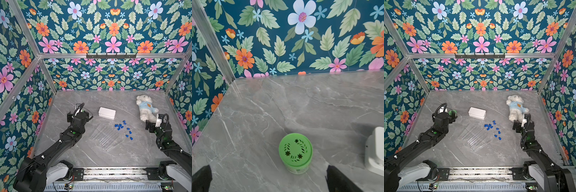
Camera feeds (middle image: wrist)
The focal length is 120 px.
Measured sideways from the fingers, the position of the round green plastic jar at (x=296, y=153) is 4.9 cm right.
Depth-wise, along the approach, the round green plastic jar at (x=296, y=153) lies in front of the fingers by 10.7 cm.
